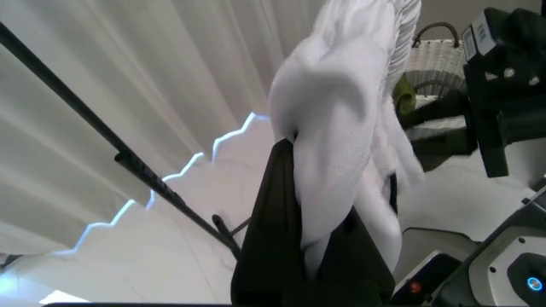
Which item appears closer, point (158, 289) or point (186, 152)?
point (158, 289)

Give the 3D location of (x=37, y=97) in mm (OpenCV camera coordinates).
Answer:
(-819, -201, 967)

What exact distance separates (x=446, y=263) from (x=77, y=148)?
1374 millimetres

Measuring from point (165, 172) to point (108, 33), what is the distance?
0.729 m

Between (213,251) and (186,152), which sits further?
(186,152)

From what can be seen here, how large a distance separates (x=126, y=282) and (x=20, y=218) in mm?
520

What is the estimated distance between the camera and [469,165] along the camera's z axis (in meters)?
1.160

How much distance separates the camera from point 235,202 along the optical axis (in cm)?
133.5

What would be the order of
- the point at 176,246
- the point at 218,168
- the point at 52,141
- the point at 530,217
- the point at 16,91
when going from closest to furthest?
the point at 530,217
the point at 16,91
the point at 52,141
the point at 176,246
the point at 218,168

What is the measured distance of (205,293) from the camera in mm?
1119

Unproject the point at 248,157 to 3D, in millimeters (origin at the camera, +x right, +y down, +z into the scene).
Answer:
(-118, 15, 1473)

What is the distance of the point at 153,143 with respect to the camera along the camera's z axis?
1339mm

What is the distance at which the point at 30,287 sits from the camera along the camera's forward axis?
132.8 cm

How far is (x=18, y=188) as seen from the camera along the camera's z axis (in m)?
1.115

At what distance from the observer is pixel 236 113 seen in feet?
4.984

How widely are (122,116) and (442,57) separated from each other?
129.3 centimetres

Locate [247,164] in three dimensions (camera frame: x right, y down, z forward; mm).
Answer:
(-121, 50, 1449)

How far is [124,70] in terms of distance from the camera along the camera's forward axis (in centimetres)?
107.6

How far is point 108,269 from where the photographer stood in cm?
128.9

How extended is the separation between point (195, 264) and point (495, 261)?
1.099m

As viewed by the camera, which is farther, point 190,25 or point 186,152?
point 186,152

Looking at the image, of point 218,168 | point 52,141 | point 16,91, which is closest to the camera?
point 16,91

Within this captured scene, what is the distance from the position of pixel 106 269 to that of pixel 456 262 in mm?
1408
